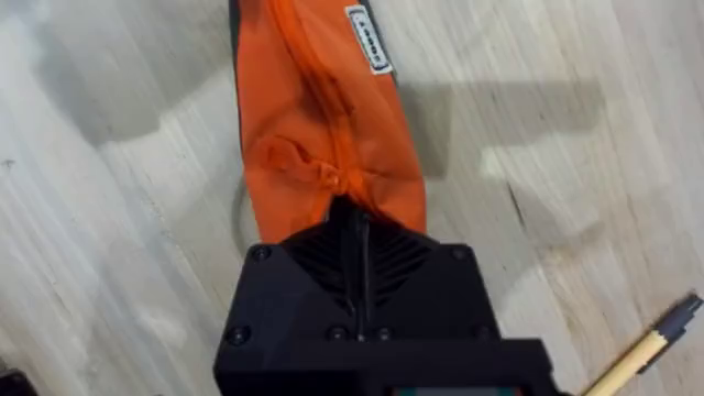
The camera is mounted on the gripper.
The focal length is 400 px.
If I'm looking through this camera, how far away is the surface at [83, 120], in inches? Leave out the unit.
11.0
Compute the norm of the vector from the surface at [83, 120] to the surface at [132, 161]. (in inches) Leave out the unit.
1.7
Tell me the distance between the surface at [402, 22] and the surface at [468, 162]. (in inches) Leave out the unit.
3.8
